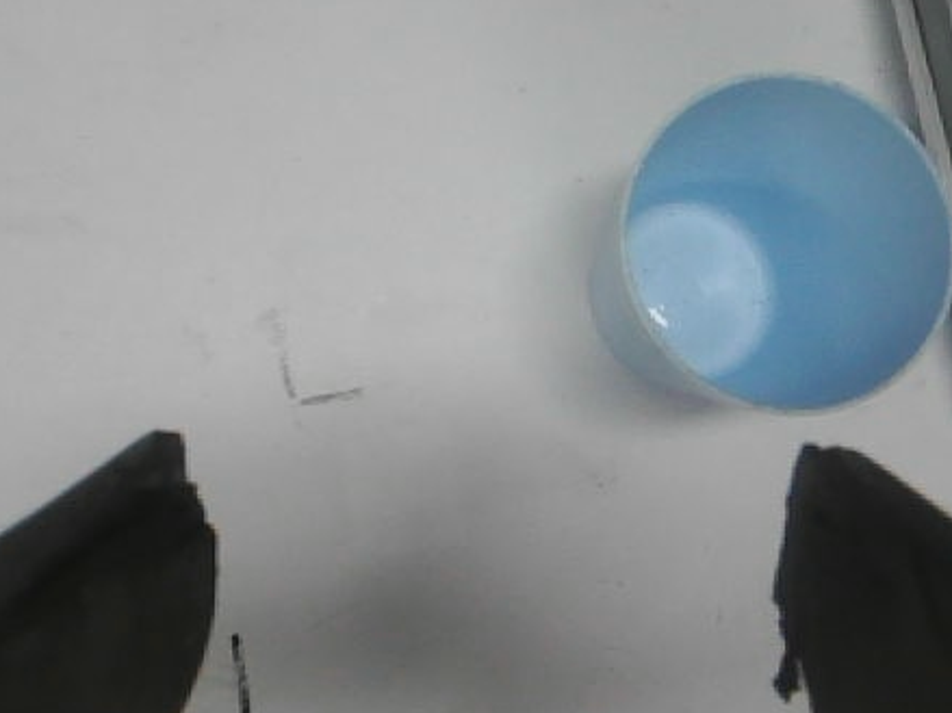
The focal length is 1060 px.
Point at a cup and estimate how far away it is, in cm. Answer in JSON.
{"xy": [777, 265], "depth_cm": 30.9}
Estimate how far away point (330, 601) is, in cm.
28.2
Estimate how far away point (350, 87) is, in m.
0.31
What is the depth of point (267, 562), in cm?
28.2
